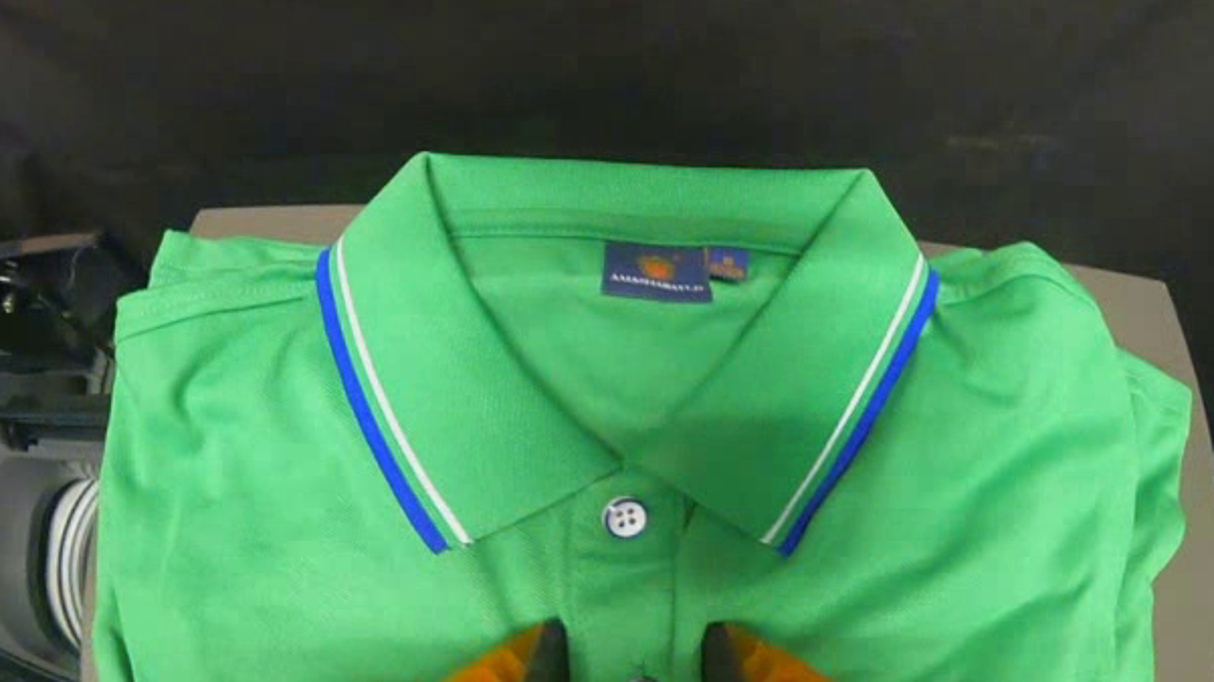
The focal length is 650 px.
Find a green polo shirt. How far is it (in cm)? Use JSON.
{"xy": [461, 436], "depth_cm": 13.9}
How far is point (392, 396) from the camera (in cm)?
13.9
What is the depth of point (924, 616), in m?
0.122
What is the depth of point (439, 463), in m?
0.136
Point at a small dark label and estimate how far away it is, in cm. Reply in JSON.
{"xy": [659, 275], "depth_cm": 16.7}
